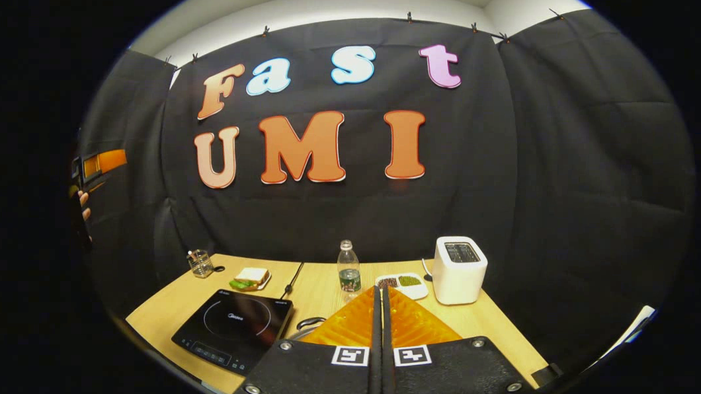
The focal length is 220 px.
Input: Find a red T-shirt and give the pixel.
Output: This image doesn't seem to have a red T-shirt in it.
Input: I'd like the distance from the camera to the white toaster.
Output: Roughly 435 mm from the viewpoint.
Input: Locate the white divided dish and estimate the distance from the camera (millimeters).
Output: column 402, row 283, 601 mm
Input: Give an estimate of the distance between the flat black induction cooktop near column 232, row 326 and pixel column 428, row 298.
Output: They're about 540 mm apart.
